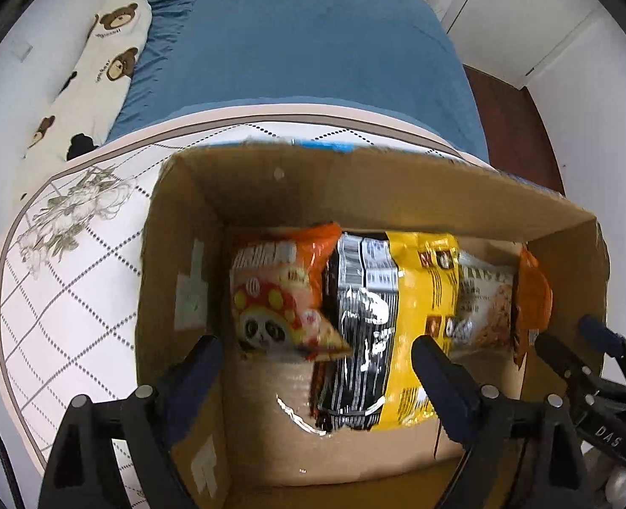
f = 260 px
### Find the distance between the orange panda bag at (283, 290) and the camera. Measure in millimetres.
Somewhere near 142 mm.

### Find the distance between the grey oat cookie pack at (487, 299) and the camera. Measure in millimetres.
Somewhere near 172 mm.

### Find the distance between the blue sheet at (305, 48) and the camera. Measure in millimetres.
Somewhere near 591 mm.

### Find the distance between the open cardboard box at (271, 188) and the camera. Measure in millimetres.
Somewhere near 136 mm.

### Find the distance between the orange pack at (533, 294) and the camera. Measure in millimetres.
Somewhere near 168 mm.

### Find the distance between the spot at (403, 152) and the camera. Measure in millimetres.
Somewhere near 107 mm.

